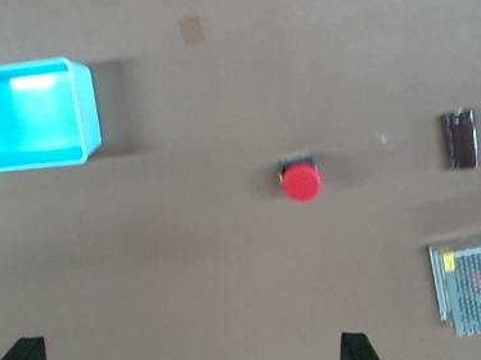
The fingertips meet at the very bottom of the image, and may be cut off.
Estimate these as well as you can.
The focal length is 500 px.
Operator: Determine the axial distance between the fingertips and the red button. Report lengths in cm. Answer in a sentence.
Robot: For the fingertips to be even with the red button, the arm must advance 33.8 cm.
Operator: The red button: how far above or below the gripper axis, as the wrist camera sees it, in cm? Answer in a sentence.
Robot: According to the wrist camera, the red button sits relative to the claw's center line at 1.3 cm up.
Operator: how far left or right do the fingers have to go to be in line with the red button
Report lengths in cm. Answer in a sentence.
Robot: The sideways correction needed to align the end effector with the red button is 8.5 cm right.
